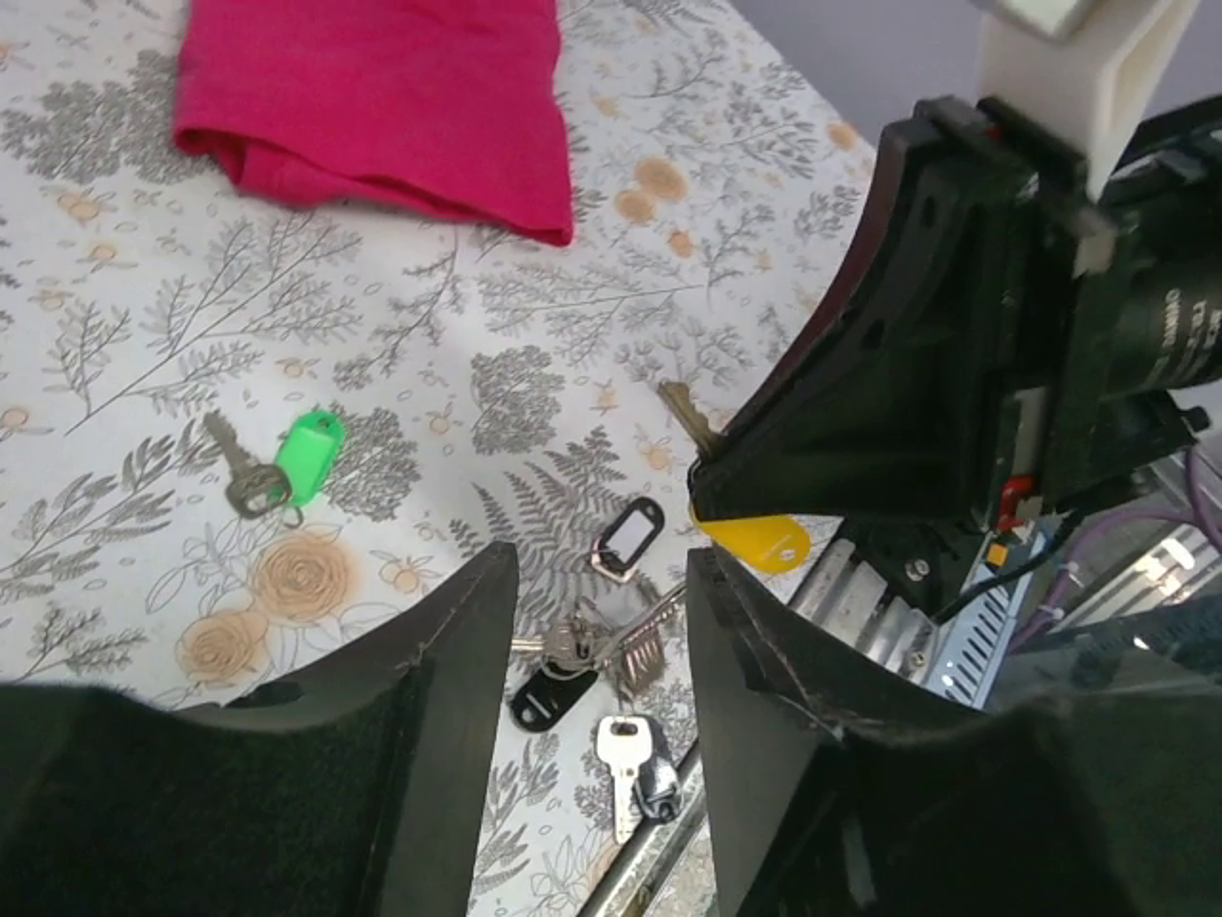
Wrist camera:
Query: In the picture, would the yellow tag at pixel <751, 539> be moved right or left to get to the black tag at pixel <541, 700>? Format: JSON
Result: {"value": "left"}
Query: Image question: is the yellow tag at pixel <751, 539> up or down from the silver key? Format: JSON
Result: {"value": "up"}
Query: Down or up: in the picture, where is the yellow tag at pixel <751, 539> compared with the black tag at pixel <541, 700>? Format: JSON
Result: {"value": "up"}
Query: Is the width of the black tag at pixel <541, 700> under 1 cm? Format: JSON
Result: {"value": false}
